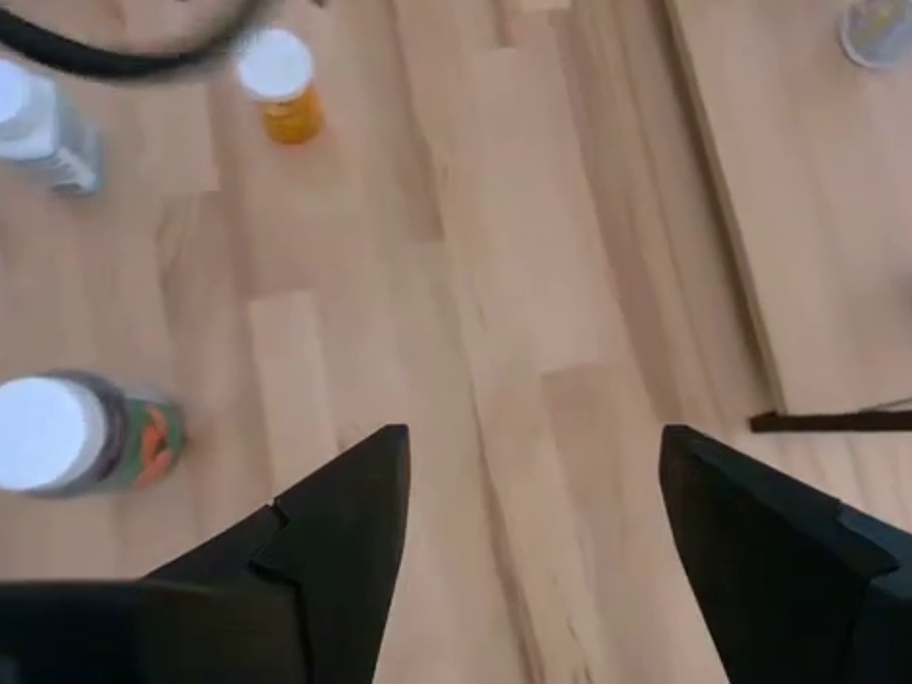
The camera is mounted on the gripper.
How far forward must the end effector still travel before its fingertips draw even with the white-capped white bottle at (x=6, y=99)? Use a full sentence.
The along-axis distance from the fingertips to the white-capped white bottle at (x=6, y=99) works out to 10.0 in.

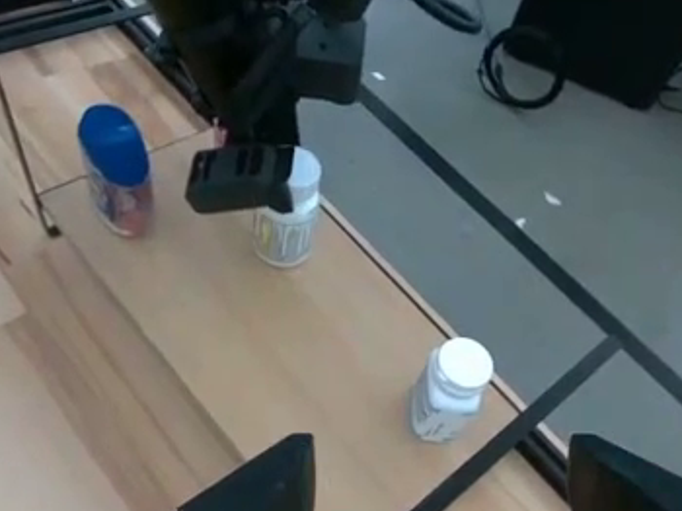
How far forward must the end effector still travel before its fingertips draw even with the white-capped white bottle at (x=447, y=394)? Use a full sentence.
The along-axis distance from the fingertips to the white-capped white bottle at (x=447, y=394) works out to 11.8 in.

